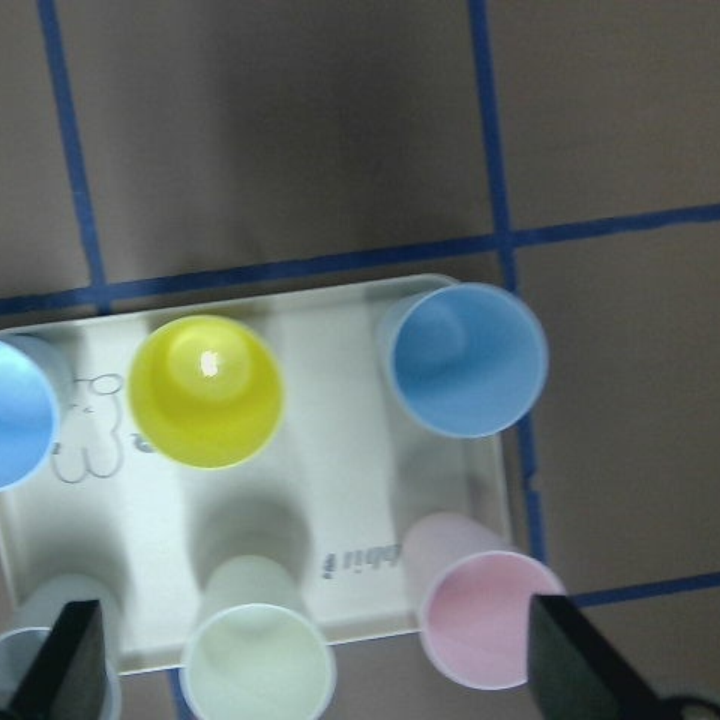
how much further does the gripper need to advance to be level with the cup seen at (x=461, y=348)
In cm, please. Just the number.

23.9

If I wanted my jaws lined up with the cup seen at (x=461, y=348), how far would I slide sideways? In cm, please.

right 10.0

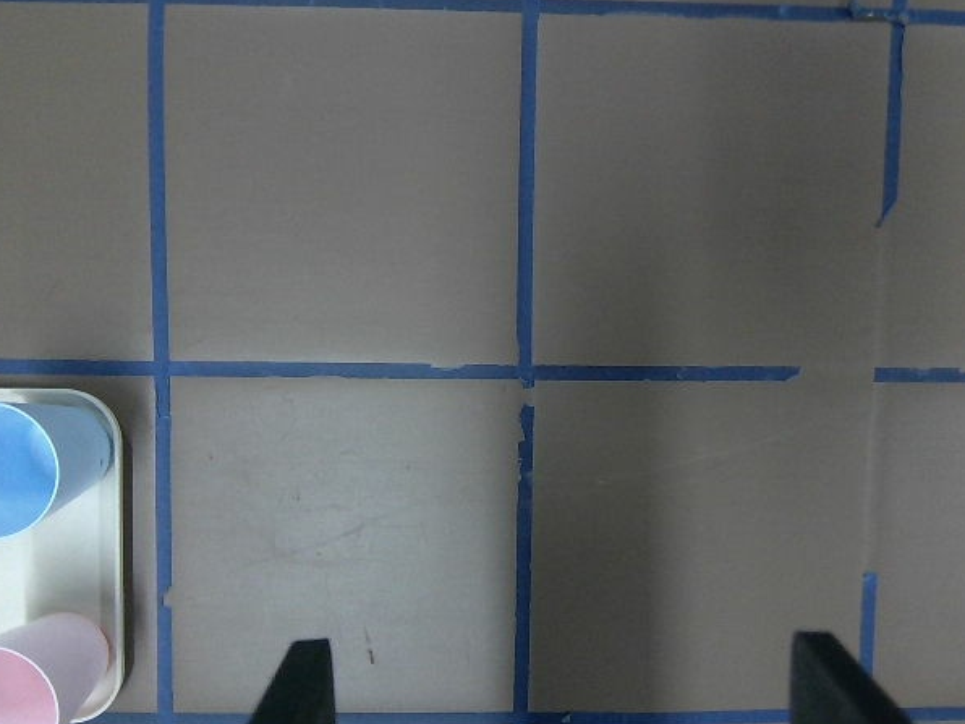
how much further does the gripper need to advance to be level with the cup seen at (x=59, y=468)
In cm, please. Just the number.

24.9

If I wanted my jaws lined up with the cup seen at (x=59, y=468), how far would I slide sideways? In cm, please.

left 25.7

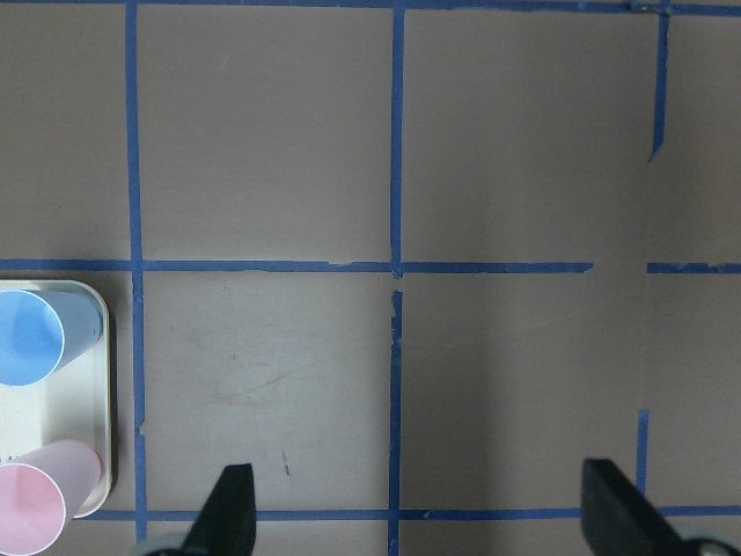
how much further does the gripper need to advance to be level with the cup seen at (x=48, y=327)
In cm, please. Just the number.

32.2

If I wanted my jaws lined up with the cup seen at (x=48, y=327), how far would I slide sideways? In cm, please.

left 31.0

